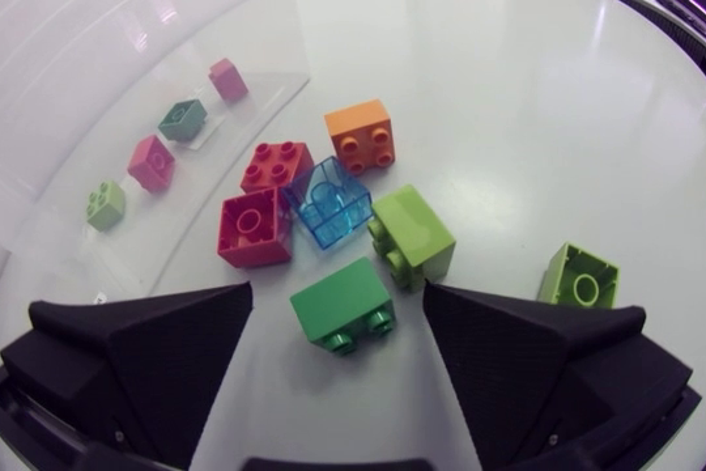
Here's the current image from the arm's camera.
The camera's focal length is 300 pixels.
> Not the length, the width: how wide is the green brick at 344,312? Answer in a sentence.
Edge to edge, the green brick at 344,312 spans 3 centimetres.
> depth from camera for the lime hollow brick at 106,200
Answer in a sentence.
The depth of the lime hollow brick at 106,200 is 11 centimetres.
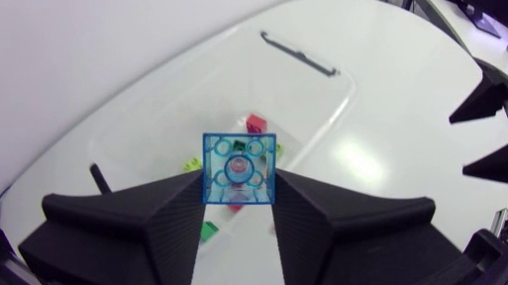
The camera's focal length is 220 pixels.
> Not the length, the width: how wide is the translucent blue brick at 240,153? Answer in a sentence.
Edge to edge, the translucent blue brick at 240,153 spans 3 centimetres.
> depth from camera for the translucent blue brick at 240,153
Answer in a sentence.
The depth of the translucent blue brick at 240,153 is 10 centimetres.
